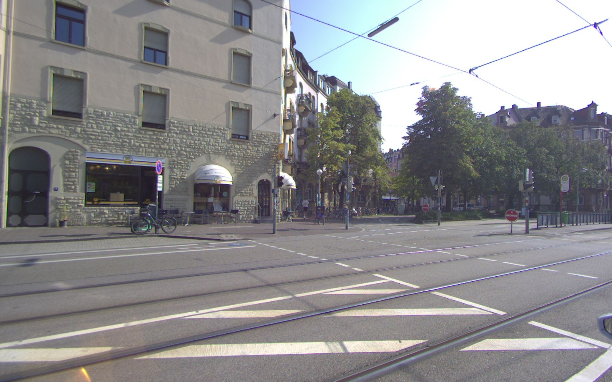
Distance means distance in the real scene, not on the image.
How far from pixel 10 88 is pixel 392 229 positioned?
19393 millimetres

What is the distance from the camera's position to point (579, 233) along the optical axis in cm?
1590

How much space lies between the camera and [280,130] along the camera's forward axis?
24.9 metres

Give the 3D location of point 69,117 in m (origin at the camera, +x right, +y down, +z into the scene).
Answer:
(-11.63, -3.53, 15.25)

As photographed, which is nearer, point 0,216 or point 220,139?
point 0,216

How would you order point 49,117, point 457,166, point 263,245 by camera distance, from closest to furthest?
point 263,245 → point 49,117 → point 457,166

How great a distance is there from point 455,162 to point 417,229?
55.0 ft

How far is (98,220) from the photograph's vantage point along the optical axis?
51.8 ft

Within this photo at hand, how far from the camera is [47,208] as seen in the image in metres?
14.7

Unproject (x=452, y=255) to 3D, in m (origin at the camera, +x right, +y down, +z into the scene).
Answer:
(4.08, 1.69, 8.85)

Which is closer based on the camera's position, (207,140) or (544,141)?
(207,140)

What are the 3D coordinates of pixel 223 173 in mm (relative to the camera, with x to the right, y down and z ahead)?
(-4997, -1114, 18423)

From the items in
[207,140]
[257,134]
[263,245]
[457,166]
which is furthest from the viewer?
[457,166]

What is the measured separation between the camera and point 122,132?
54.0 feet

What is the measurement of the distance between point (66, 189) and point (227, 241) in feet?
30.3

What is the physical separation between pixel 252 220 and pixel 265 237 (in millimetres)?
6552

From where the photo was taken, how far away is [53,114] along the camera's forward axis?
48.9ft

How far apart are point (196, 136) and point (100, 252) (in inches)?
410

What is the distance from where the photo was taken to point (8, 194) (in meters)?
14.2

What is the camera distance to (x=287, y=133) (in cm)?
2925

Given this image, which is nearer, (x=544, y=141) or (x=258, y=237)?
(x=258, y=237)

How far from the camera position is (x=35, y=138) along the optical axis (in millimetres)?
14546

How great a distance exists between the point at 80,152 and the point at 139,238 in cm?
666
